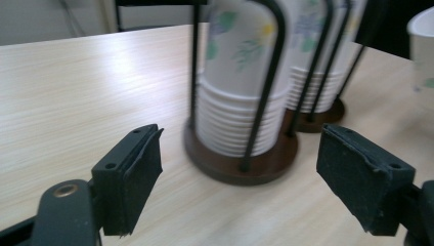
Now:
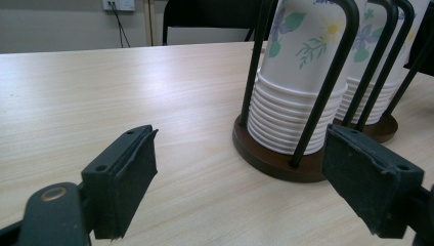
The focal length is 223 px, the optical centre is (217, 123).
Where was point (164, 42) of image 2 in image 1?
[118, 24]
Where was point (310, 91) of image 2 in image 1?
[251, 96]
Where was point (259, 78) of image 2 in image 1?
[201, 81]
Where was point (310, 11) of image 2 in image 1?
[242, 11]
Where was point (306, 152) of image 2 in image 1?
[254, 153]
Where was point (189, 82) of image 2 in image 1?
[139, 77]
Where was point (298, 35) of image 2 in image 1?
[232, 36]
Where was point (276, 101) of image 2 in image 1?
[219, 107]
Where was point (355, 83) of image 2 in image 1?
[302, 73]
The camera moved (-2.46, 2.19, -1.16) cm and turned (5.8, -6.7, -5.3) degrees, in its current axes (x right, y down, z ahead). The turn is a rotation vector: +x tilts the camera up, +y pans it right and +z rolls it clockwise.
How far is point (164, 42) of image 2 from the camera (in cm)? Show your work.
In image 1: (118, 24)
Lens distortion: small
Corrected for the turn = (118, 24) rotated by (-5.8, 6.7, 5.3) degrees = (159, 46)
Disparity in x = 159 - 164 = -5 px, too small to triangulate
Depth by eye ≈ 101.4 cm
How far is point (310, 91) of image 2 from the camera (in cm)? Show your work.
In image 1: (251, 96)
Lens distortion: small
Corrected for the turn = (251, 96) rotated by (-5.8, 6.7, 5.3) degrees = (279, 123)
Disparity in y = 123 - 91 = 32 px
Pixels from centre = 123 - 123 = 0 px
Depth = (focal length * move down - pixels from centre * move ahead) / disparity = (223 * 2.19 - 0 * (-1.16)) / 32 = (488.37 - 0) / 32 = 488.37 / 32 = 15.3 cm
